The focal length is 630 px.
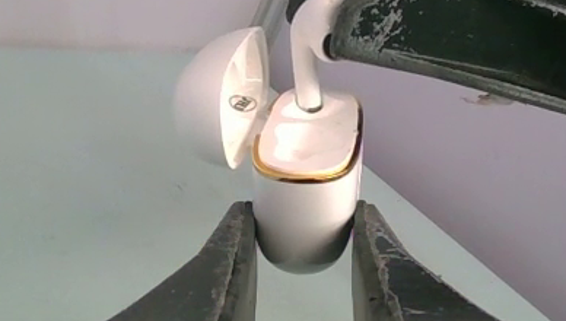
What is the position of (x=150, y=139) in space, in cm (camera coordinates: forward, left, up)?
(63.2, 13.0, 2.1)

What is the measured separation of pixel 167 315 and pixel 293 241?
0.049 meters

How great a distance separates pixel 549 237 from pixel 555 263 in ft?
0.098

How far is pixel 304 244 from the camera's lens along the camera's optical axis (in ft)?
0.424

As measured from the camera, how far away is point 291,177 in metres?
0.123

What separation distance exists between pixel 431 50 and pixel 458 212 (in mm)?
631

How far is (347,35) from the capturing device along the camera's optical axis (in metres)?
0.138

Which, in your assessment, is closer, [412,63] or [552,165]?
[412,63]

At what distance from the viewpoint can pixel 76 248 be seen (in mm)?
464

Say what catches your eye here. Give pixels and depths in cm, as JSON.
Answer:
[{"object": "white charging case", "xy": [307, 174], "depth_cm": 12.3}]

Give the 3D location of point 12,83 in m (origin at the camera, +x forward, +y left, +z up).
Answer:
(0.613, 0.258, 0.074)

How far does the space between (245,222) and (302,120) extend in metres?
0.025

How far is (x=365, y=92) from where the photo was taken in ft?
2.679

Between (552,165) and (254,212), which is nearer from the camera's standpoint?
(254,212)

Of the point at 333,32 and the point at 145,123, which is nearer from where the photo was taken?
the point at 333,32

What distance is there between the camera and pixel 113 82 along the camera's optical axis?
0.702 metres

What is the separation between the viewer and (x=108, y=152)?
0.583 metres

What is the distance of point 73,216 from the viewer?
1.611 ft
